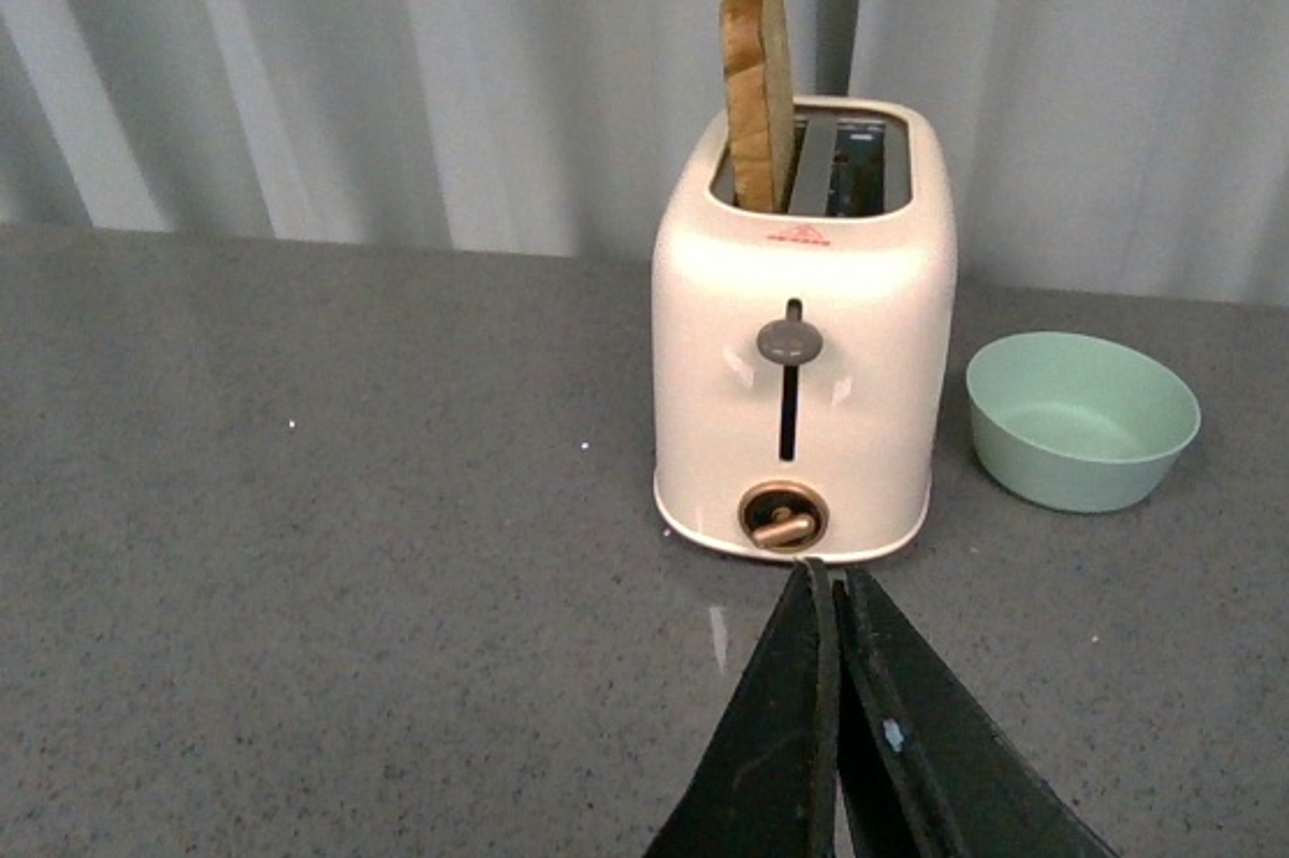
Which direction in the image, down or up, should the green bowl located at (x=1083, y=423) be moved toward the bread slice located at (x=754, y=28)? up
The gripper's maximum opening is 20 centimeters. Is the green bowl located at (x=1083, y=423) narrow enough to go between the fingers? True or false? true
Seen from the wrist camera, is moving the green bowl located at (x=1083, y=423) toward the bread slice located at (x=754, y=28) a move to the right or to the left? left
